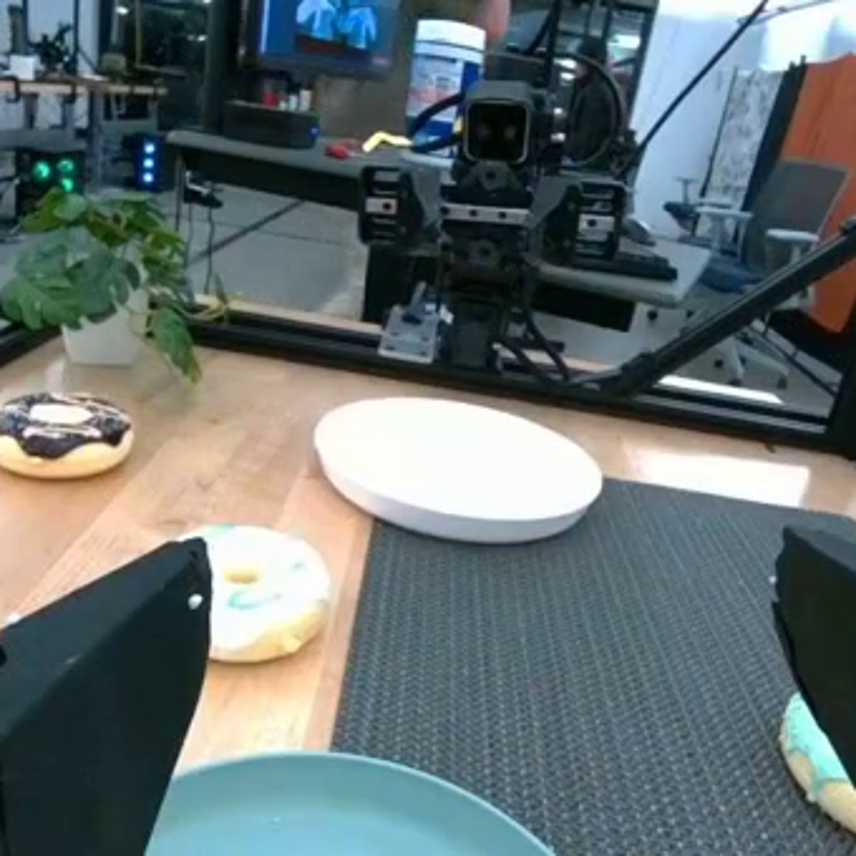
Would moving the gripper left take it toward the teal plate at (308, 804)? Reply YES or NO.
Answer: YES
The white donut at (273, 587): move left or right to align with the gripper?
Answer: right
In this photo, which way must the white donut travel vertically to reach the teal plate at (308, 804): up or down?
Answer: down
